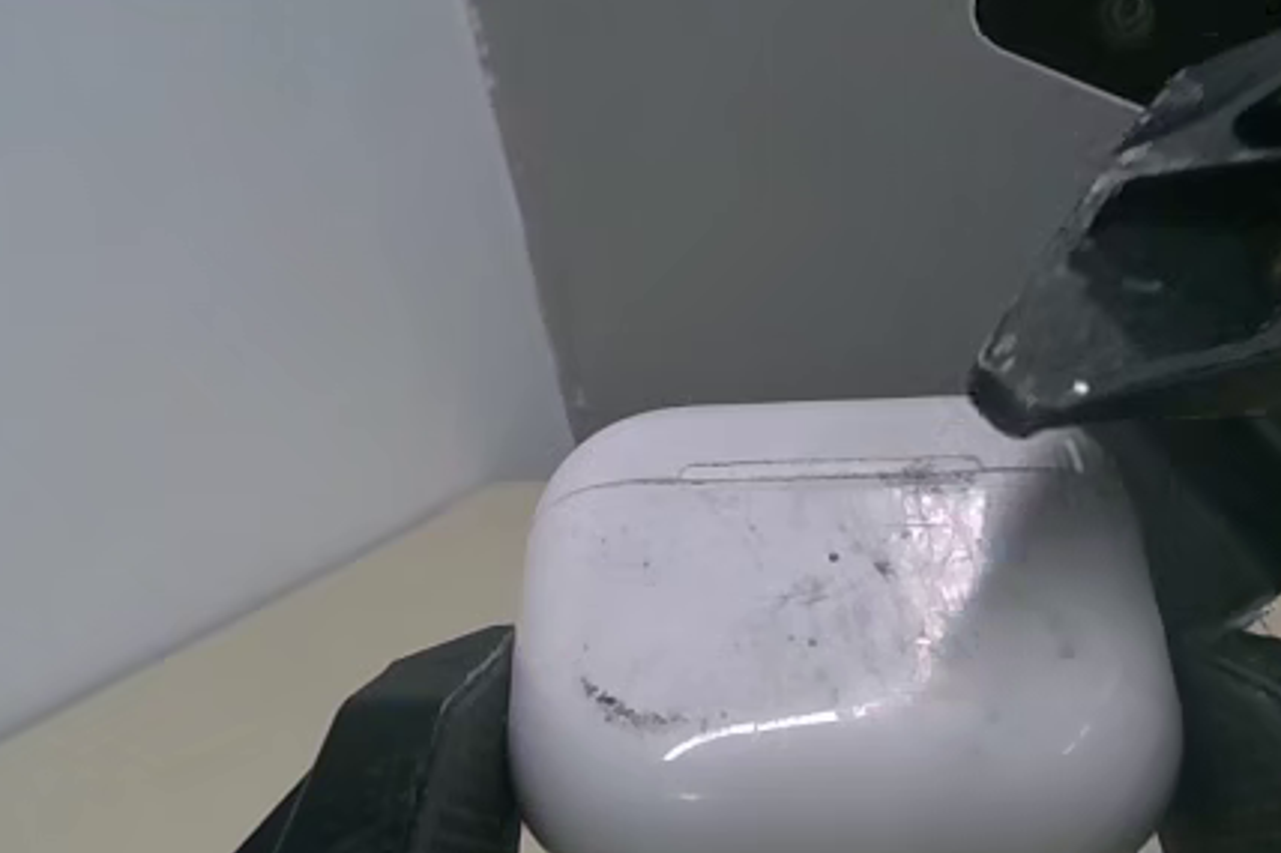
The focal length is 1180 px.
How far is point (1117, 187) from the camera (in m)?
0.082
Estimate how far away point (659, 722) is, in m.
0.083
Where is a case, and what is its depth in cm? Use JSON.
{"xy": [842, 692], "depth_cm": 8.4}
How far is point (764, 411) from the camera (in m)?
0.101
